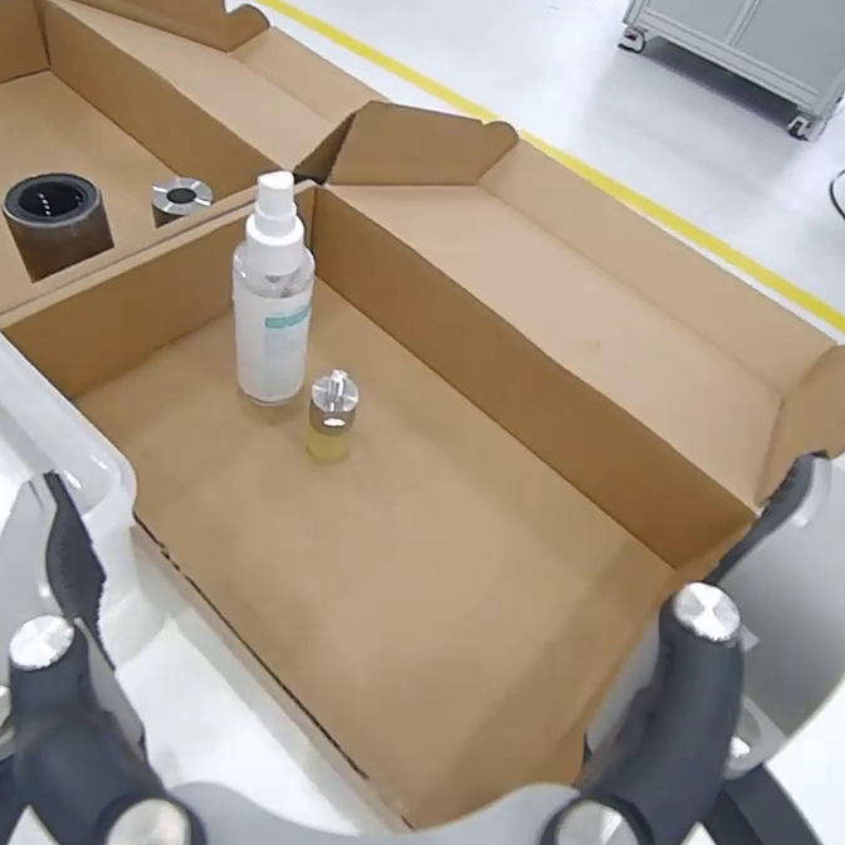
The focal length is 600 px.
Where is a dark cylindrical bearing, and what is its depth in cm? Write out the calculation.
Location: (54, 216)
Edges: (14, 237), (101, 199)
Apparent size = sqrt((101 - 14)^2 + (237 - 199)^2) = 95 px
True size ≈ 5.0 cm
Distance = focal length * true size / apparent size = 600 * 5.0 / 95 = 31.6 cm
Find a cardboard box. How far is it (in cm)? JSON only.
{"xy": [127, 78], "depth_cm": 44.5}
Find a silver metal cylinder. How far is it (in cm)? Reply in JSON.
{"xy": [177, 198], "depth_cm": 38.0}
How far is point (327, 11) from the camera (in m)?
2.14
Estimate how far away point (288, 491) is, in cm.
32.9
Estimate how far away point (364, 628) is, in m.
0.29
